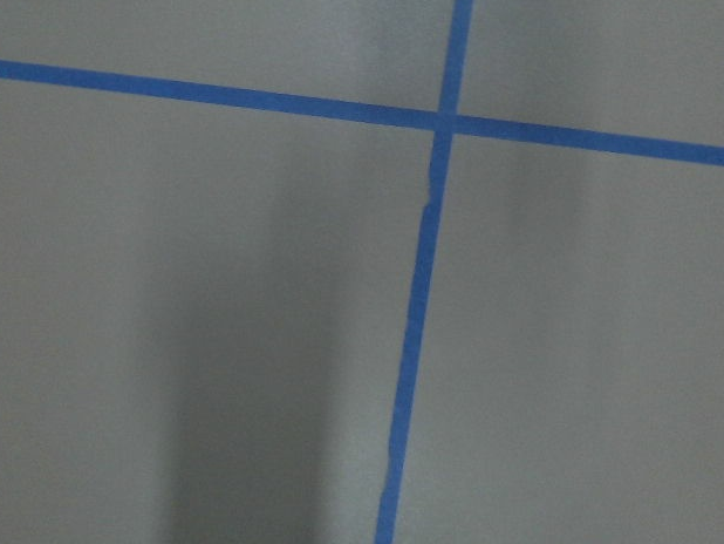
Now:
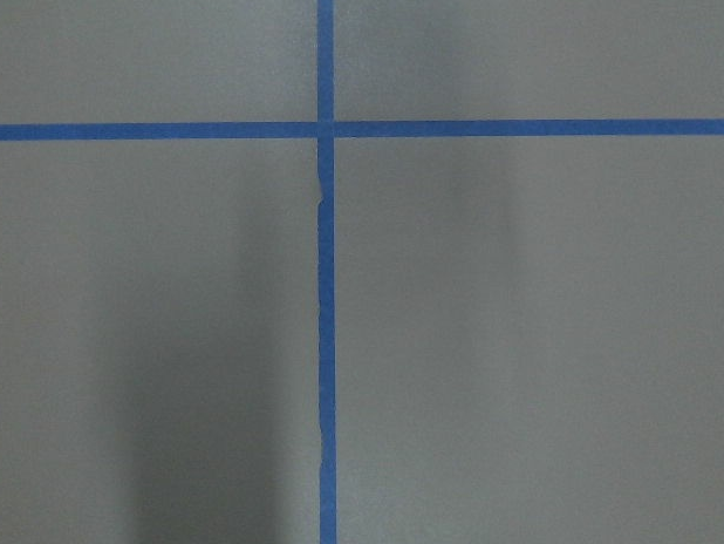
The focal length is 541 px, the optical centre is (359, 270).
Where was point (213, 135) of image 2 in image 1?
[322, 112]
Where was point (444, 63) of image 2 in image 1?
[589, 65]
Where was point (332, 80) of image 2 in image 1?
[460, 67]
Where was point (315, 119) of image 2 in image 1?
[436, 109]
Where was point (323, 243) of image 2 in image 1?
[424, 247]
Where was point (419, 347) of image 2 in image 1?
[511, 375]
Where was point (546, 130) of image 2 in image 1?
[693, 157]
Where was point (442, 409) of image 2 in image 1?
[525, 444]
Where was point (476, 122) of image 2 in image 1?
[614, 136]
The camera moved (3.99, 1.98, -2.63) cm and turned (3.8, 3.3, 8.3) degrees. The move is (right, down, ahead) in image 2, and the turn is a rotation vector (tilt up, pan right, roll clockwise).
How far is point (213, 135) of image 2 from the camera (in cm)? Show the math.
Match in image 1: (322, 112)
Lens distortion: small
Without the rotation = (322, 112) rotated by (-3.8, -3.3, -8.3) degrees = (272, 158)
Parallax in x = 272 - 213 = 59 px
Pixels from centre = 272 - 359 = -87 px
Depth = (focal length · move right - pixels from centre · move ahead) / parallax = (541 · 3.99 - (-87) · (-2.63)) / 59 = (2158.59 - 228.81) / 59 = 1929.78 / 59 = 32.7 cm
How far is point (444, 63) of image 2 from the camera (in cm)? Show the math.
Match in image 1: (589, 65)
Lens distortion: small
Without the rotation = (589, 65) rotated by (-3.8, -3.3, -8.3) degrees = (520, 82)
Parallax in x = 520 - 444 = 76 px
Pixels from centre = 520 - 359 = 161 px
Depth = (focal length · move right - pixels from centre · move ahead) / parallax = (541 · 3.99 - 161 · (-2.63)) / 76 = (2158.59 - (-423.43)) / 76 = 2582.02 / 76 = 34.0 cm
